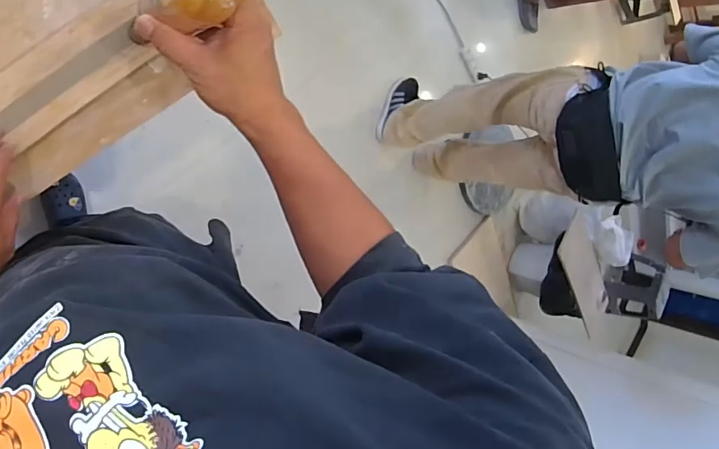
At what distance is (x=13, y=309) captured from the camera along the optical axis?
272 millimetres

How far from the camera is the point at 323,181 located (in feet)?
1.302

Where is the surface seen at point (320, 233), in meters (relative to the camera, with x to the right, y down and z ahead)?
(-0.032, 0.007, 0.401)

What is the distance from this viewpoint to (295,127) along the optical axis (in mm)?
391

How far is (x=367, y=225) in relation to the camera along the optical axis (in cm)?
41.4

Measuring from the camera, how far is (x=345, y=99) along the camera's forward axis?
163.3 cm

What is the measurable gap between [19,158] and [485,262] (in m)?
1.920

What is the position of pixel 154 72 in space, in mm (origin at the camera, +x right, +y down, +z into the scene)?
(-213, -165, 482)

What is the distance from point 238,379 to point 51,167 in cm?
33.3

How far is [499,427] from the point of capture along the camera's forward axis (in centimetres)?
22.2

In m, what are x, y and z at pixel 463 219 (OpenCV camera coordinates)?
(0.446, -0.017, 2.070)

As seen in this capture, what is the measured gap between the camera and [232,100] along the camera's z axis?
0.370 metres

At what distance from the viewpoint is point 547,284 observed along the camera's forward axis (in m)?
2.163

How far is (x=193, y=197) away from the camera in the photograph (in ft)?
4.338
